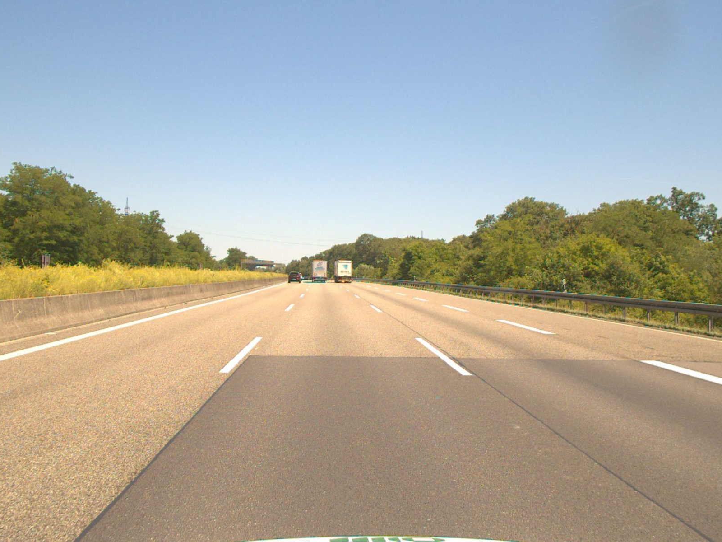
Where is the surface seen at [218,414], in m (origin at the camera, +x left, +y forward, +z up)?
(1.53, 7.79, -1.46)

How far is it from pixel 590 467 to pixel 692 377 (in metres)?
6.46

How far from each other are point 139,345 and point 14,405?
258 inches

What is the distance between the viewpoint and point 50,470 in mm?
5517

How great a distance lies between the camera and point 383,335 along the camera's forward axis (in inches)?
709

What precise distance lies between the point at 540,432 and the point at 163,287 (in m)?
26.0

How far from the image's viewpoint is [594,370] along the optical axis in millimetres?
11952

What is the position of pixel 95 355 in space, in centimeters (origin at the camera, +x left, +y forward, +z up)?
(473, 1290, -143)

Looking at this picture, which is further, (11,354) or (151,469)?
(11,354)

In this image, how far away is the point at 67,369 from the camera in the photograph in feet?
36.3

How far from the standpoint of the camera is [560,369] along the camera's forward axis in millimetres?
11847

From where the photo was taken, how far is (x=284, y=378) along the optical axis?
10535 millimetres

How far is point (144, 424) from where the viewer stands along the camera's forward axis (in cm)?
718

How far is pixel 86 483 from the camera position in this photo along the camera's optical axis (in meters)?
5.16

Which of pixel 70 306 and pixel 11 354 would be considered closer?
pixel 11 354

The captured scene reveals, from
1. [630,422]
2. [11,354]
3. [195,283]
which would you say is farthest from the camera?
[195,283]

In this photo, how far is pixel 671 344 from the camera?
1689 cm

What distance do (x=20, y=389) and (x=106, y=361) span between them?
294 cm

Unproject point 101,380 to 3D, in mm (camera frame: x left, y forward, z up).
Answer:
(3588, 10009, -1448)

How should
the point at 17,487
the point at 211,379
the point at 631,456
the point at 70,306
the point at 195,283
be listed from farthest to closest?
the point at 195,283 > the point at 70,306 > the point at 211,379 > the point at 631,456 > the point at 17,487

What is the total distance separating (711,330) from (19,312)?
17.7 metres

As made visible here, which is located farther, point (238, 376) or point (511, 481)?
point (238, 376)

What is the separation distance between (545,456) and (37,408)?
5.39 meters
